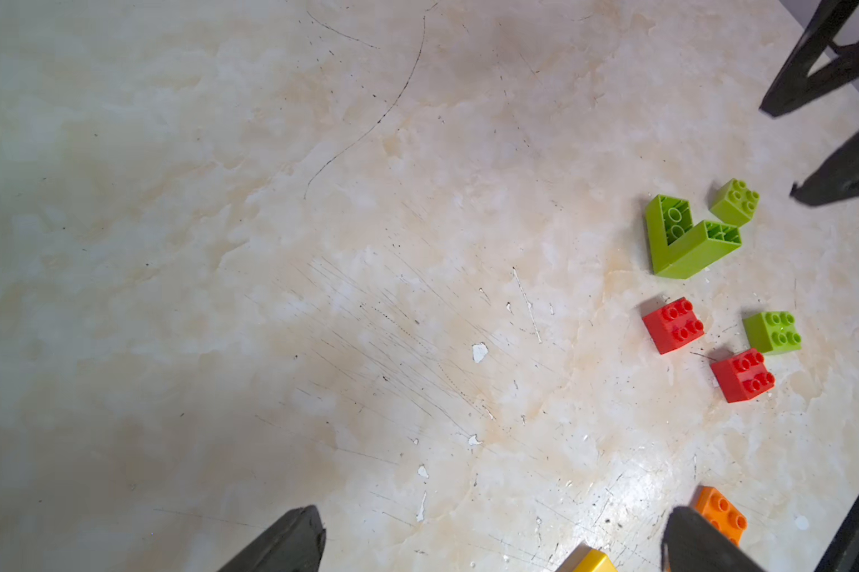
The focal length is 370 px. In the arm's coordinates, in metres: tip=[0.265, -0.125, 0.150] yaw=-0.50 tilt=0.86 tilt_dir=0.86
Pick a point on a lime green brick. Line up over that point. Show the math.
Lime green brick: pixel (706, 241)
Spot straight below the gripper: (431, 497)
Offset right in the image ≈ 0.187 m
Offset up in the image ≈ 0.159 m
Image right, in the arm's axes = (cos(yaw), sin(yaw)) = (cos(-0.50), sin(-0.50)) = (0.878, -0.479)
Image up, in the arm's axes = (-sin(yaw), cos(yaw)) = (0.479, 0.878)
Move = offset right × image right + offset up × image up = 0.187 × (0.878, -0.479) + 0.159 × (0.479, 0.878) = (0.240, 0.050) m
Goal = tip + move = (0.265, -0.125) + (0.240, 0.050) = (0.505, -0.075) m
Distance to move = √(0.240² + 0.050²) = 0.245 m
Lined up to begin with (within 0.02 m)? 0.245 ≥ 0.02, so no
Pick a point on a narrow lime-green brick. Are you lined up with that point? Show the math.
Narrow lime-green brick: pixel (773, 334)
Spot straight below the gripper: (431, 497)
Offset right in the image ≈ 0.273 m
Offset up in the image ≈ 0.110 m
Image right, in the arm's axes = (cos(yaw), sin(yaw)) = (cos(-0.50), sin(-0.50)) = (0.878, -0.479)
Image up, in the arm's axes = (-sin(yaw), cos(yaw)) = (0.479, 0.878)
Move = offset right × image right + offset up × image up = 0.273 × (0.878, -0.479) + 0.110 × (0.479, 0.878) = (0.292, -0.034) m
Goal = tip + move = (0.265, -0.125) + (0.292, -0.034) = (0.557, -0.159) m
Distance to move = √(0.292² + (-0.034)²) = 0.294 m
Lined up (within 0.02 m)? 0.294 ≥ 0.02, so no
